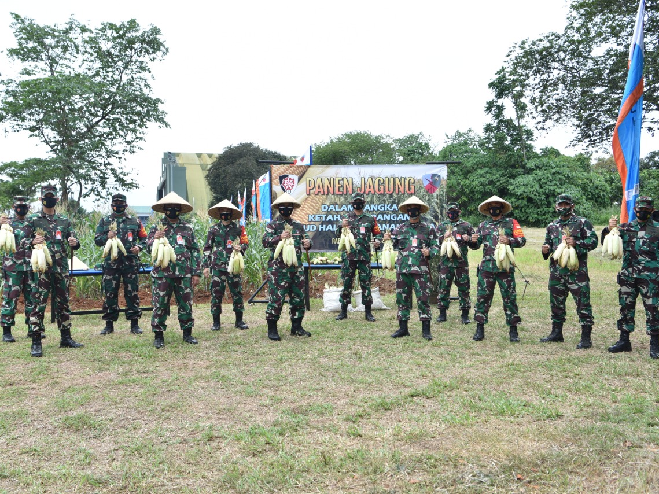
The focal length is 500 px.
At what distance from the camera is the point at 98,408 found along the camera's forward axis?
5.07 metres

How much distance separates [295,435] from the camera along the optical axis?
14.1 feet

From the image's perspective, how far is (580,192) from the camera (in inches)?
1397

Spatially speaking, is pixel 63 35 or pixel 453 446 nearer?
pixel 453 446

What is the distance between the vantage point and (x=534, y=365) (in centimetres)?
625

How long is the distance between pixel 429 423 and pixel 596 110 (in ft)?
63.1

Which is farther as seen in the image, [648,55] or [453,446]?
[648,55]

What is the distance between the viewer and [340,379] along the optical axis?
5.84 m

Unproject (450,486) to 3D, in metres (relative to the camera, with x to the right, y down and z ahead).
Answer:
(0.82, 1.63, 3.41)

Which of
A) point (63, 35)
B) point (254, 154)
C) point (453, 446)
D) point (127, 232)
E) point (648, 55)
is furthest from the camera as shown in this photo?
point (254, 154)

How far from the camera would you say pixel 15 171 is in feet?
101

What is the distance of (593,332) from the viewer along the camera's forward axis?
8194 millimetres

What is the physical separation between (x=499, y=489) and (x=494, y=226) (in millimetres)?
5116

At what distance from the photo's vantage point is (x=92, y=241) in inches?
503

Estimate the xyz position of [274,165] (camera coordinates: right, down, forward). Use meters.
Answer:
(-1.31, -1.95, 12.06)

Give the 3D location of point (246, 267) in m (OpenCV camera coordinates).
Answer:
(-2.14, 0.53, 13.01)

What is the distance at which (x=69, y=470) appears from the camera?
3.77m

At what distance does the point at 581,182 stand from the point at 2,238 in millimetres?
38152

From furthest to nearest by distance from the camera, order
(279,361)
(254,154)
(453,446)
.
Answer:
(254,154), (279,361), (453,446)

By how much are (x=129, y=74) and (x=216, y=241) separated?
28.9 meters

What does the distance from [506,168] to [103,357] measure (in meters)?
36.9

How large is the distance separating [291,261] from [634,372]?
4.75 meters

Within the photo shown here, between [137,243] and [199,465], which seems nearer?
[199,465]
